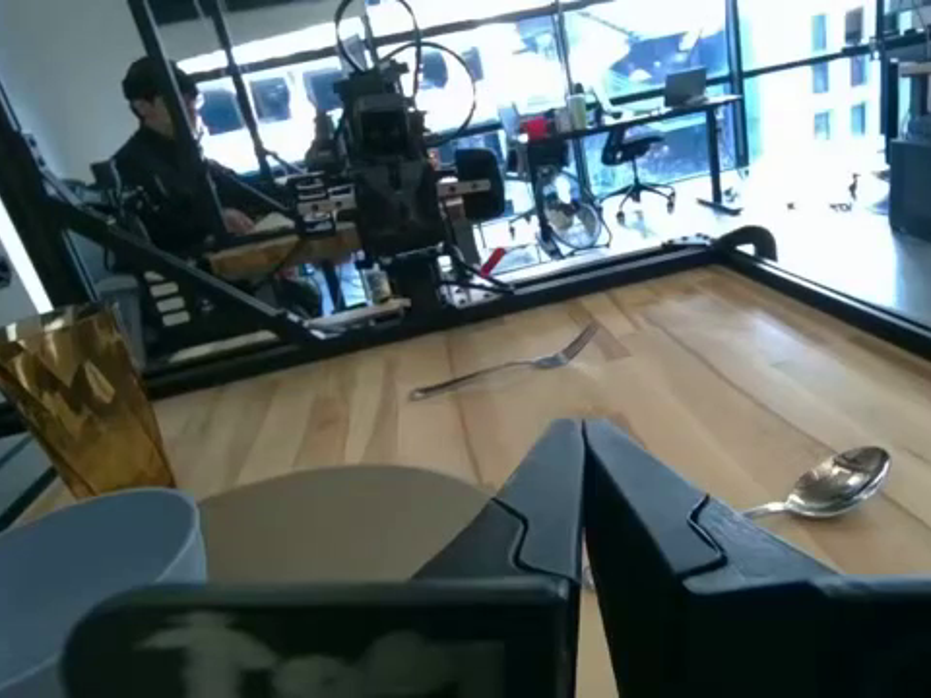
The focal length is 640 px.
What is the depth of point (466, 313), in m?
0.759
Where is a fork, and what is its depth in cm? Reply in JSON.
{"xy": [549, 361], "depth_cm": 61.0}
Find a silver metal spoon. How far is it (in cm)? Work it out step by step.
Position in the image: (842, 481)
Edges: (807, 471), (834, 514)
Span in the image = sqrt((834 - 807)^2 + (514 - 471)^2) = 51 px
True span: about 2.6 cm
Distance = focal length * true span / span in the image = 640 * 2.6 / 51 = 32.6 cm
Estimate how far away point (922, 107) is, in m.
3.596
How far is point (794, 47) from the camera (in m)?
4.441
